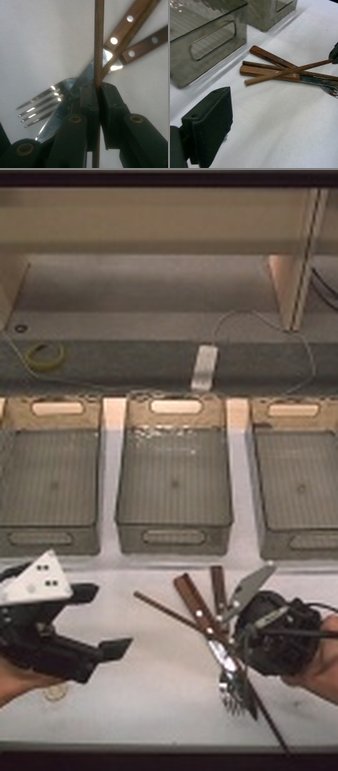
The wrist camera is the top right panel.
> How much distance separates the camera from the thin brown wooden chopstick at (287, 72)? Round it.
10 inches.
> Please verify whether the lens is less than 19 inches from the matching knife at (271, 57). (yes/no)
Yes.
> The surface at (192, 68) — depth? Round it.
9 inches.
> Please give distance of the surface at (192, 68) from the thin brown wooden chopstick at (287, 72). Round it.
6 inches.
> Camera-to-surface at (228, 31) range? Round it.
13 inches.
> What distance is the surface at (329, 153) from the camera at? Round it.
7 inches.
